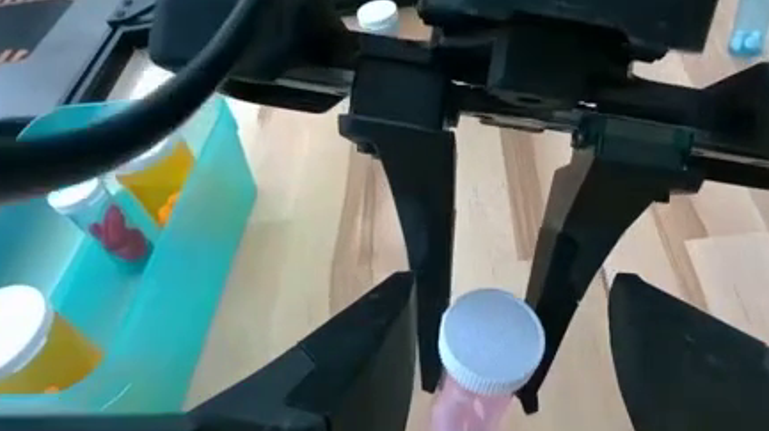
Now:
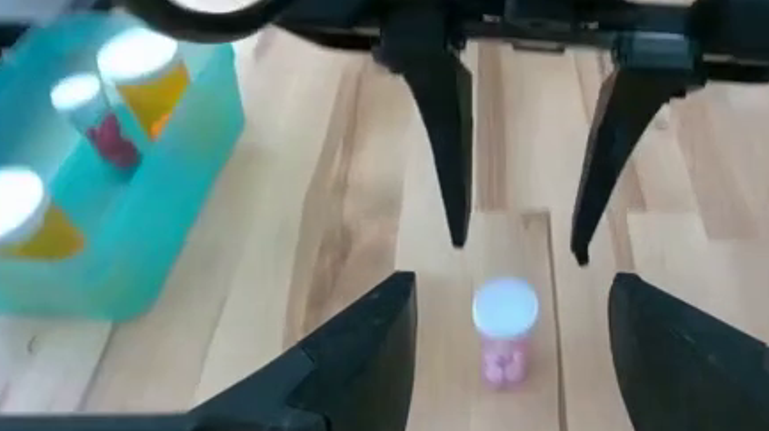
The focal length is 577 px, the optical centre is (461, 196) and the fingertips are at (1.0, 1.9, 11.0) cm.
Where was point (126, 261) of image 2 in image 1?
[144, 372]
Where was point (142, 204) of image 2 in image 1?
[158, 298]
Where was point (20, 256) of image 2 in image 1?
[26, 385]
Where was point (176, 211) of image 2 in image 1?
[194, 303]
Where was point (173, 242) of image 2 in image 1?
[194, 341]
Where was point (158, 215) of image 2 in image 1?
[176, 308]
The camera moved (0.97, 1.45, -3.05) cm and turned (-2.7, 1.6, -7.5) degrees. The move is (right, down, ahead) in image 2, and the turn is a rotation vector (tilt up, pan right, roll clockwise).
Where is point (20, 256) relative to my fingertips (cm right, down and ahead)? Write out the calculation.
Same point in image 1: (26, 385)
Lens distortion: small
Without the rotation = (26, 385) rotated by (2.7, -1.6, 7.5) degrees = (-14, 300)
Parallax in y = 300 − 256 = 44 px
Pixels from centre = 300 − 196 = 104 px
Depth = (focal length × move down − pixels from centre × move ahead) ÷ parallax = (577 × 1.45 − 104 × (-3.05)) ÷ 44 = (836.65 − (-317.2)) ÷ 44 = 1153.85 ÷ 44 = 26.2 cm
Right of the camera ≈ -20.3 cm
Down from the camera ≈ 2.7 cm
From the fingertips = (right, down, depth) − fingertips = (-20.3, 2.7, 26.2) − (1.0, 1.9, 11.0) = (-21.3, 0.8, 15.2) cm
Is that point where the fingertips would close? no
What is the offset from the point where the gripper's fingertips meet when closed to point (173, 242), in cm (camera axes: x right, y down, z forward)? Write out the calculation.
Same point in image 1: (194, 341)
Lens distortion: small
Without the rotation = (194, 341) rotated by (2.7, -1.6, 7.5) degrees = (162, 277)
Parallax in y = 277 − 242 = 35 px
Pixels from centre = 277 − 196 = 81 px
Depth = (focal length × move down − pixels from centre × move ahead) ÷ parallax = (577 × 1.45 − 81 × (-3.05)) ÷ 35 = (836.65 − (-247.05)) ÷ 35 = 1083.7 ÷ 35 = 31.0 cm
Right of the camera ≈ -15.7 cm
Down from the camera ≈ 2.4 cm
From the fingertips = (right, down, depth) − fingertips = (-15.7, 2.4, 31.0) − (1.0, 1.9, 11.0) = (-16.7, 0.5, 20.0) cm
Is that point where the fingertips would close? no
